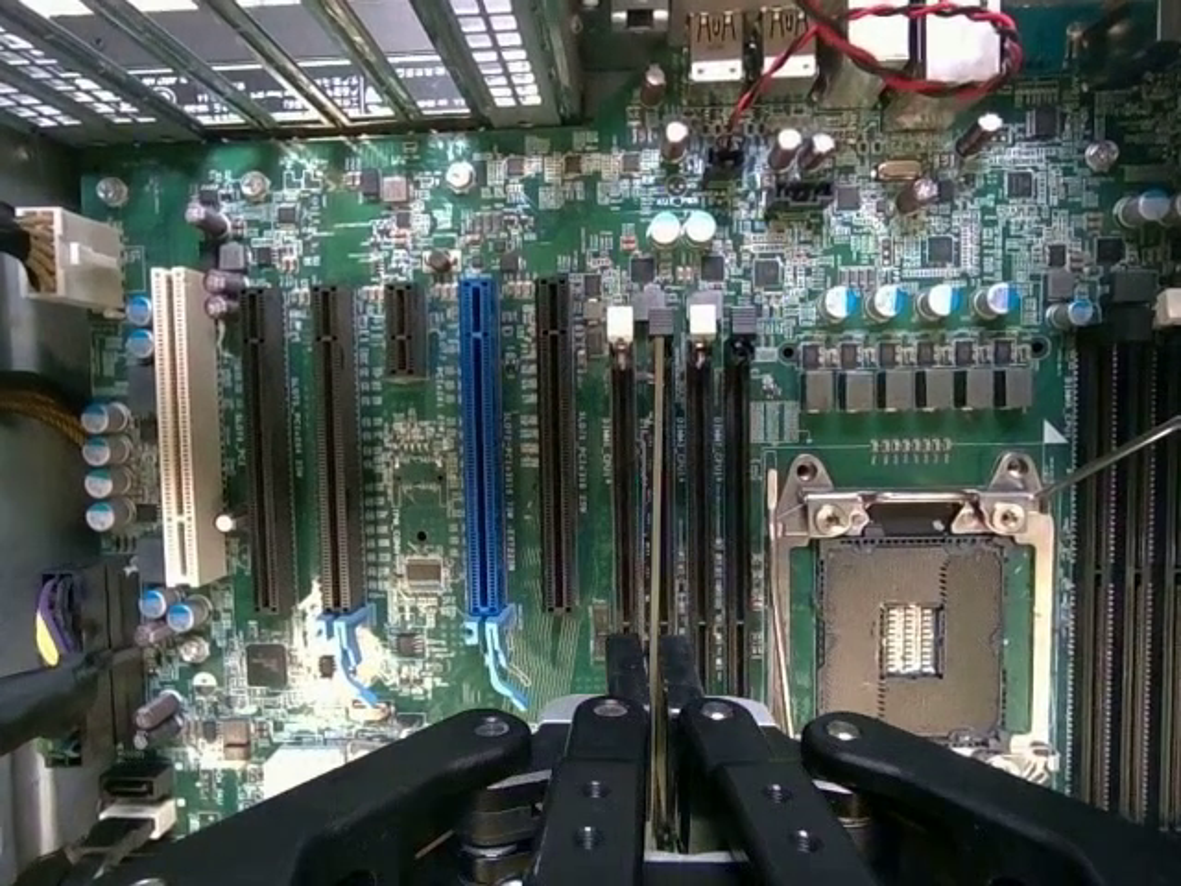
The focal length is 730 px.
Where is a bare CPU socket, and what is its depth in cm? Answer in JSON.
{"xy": [914, 628], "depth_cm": 19.6}
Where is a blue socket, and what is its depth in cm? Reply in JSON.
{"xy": [480, 443], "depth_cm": 19.3}
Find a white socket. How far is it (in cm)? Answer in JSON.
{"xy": [185, 423], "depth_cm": 18.9}
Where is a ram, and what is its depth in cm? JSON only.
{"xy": [657, 515], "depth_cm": 19.5}
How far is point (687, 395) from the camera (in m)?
0.19
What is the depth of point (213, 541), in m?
0.20
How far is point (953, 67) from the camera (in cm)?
16.0
